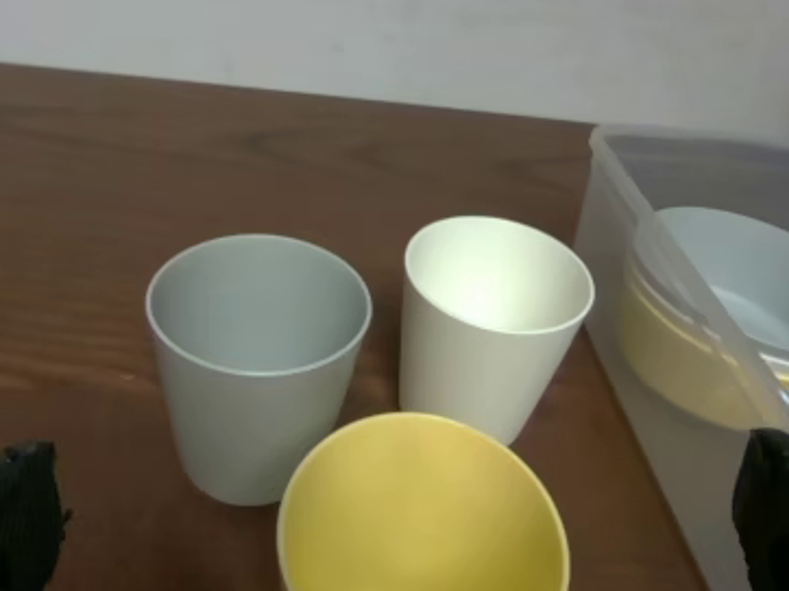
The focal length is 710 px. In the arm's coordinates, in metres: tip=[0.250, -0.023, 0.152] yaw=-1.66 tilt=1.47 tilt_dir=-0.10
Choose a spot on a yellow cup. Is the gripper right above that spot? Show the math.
Yellow cup: pixel (419, 526)
Where the gripper would land: below the image
Gap right in the image ≈ 0.031 m
Gap up in the image ≈ 0.078 m
Image right, in the arm's axes = (cos(yaw), sin(yaw)) = (cos(-1.66), sin(-1.66)) = (-0.089, -0.996)
Image up, in the arm's axes = (-sin(yaw), cos(yaw)) = (0.996, -0.089)
Move = gap right · image right + gap up · image up = 0.031 · (-0.089, -0.996) + 0.078 · (0.996, -0.089) = (0.075, -0.038) m
Goal = tip + move = (0.250, -0.023) + (0.075, -0.038) = (0.325, -0.061) m
Distance to move = √(0.075² + (-0.038)²) = 0.084 m
Lined up (within 0.02 m)? 0.084 ≥ 0.02, so no
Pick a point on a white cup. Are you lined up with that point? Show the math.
White cup: pixel (498, 288)
Where the gripper would land: below the image
Gap right in the image ≈ 0.069 m
Gap up in the image ≈ 0.195 m
Image right, in the arm's axes = (cos(yaw), sin(yaw)) = (cos(-1.66), sin(-1.66)) = (-0.089, -0.996)
Image up, in the arm's axes = (-sin(yaw), cos(yaw)) = (0.996, -0.089)
Move = gap right · image right + gap up · image up = 0.069 · (-0.089, -0.996) + 0.195 · (0.996, -0.089) = (0.188, -0.086) m
Goal = tip + move = (0.250, -0.023) + (0.188, -0.086) = (0.438, -0.109) m
Distance to move = √(0.188² + (-0.086)²) = 0.207 m
Lined up (within 0.02 m)? 0.207 ≥ 0.02, so no
